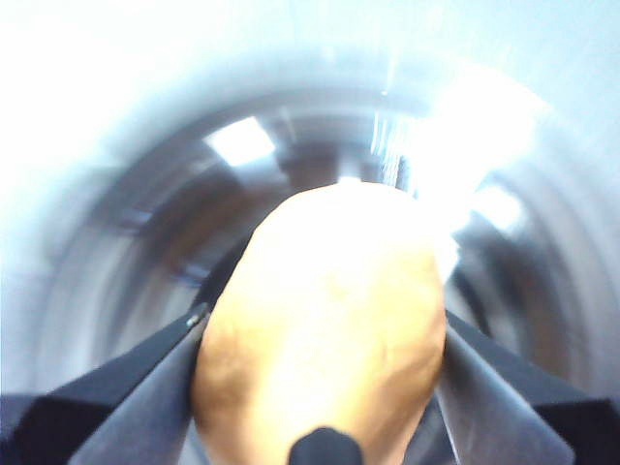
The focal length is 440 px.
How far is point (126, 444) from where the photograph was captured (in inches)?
3.37

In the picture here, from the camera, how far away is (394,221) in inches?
4.39

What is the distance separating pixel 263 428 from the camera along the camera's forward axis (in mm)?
92

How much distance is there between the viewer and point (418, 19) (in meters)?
0.398

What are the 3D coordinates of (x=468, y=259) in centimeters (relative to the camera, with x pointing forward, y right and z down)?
(21.4, 7.4, 1.4)

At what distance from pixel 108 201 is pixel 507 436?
0.202 m

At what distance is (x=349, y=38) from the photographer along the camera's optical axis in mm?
395

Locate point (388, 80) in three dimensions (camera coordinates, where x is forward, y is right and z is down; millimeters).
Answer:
(237, 38, -81)

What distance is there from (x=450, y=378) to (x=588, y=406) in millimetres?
40

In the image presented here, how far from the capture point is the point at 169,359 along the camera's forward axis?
0.104m

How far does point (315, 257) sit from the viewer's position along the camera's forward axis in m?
0.103

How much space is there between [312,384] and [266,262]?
0.031m

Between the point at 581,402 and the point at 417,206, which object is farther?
the point at 417,206

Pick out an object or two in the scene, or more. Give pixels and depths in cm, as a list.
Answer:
- potato (325, 330): 9.6 cm

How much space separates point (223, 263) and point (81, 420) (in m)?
0.149

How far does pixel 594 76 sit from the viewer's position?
1.189 feet

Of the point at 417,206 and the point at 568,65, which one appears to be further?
the point at 568,65

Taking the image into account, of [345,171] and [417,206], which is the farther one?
[345,171]
